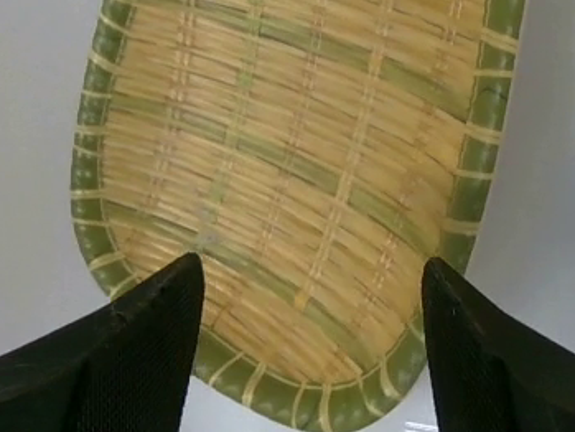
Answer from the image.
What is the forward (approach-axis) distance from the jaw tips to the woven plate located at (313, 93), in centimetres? 8.9 centimetres from the fingertips.
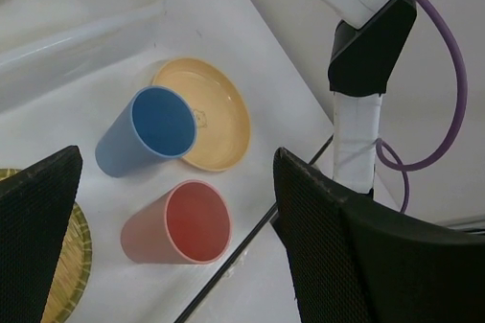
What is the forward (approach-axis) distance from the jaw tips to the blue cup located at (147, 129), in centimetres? 20.5 centimetres from the fingertips.
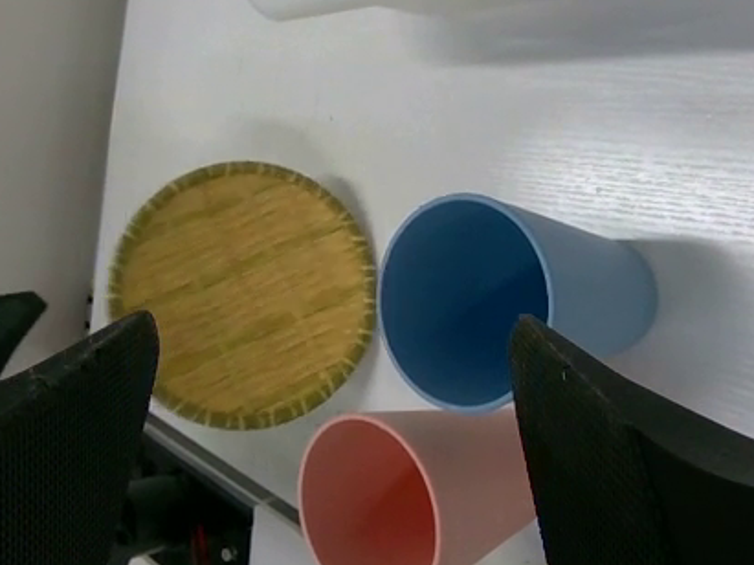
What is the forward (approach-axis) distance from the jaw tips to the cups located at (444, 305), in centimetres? 10.8 centimetres from the fingertips.
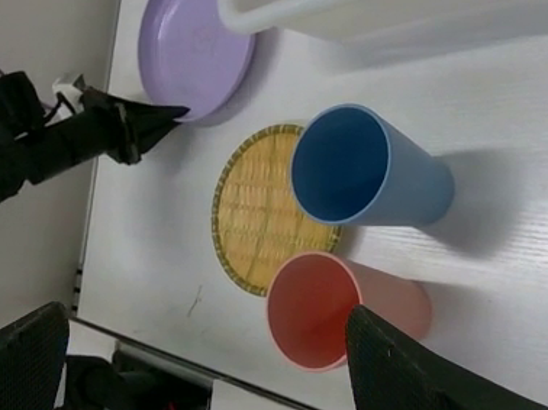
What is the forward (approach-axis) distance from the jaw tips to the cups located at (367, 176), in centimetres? 26.0 centimetres from the fingertips.
